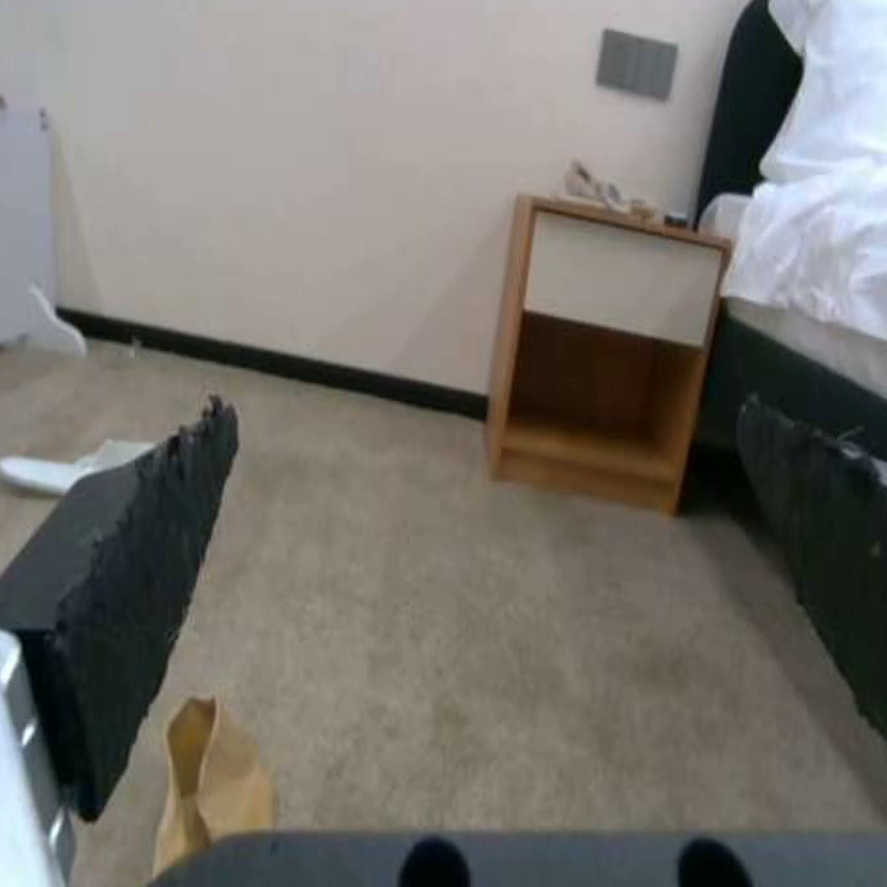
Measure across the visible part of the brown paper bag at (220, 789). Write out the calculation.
True size ~ 9.5 cm
Edges: (169, 785), (271, 794)
Size in the image = sqrt((271 - 169)**2 + (794 - 785)**2) = 102 px
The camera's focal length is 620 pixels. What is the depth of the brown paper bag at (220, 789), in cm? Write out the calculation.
Depth = focal length * true size / size in the image = 620 * 9.5 / 102 = 57.7 cm
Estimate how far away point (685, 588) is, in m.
1.07
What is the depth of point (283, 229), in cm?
152.3
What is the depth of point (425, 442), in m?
1.41
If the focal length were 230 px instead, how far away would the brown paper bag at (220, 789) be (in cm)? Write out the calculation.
Depth = focal length * true size / size in the image = 230 * 9.5 / 102 = 21.4 cm
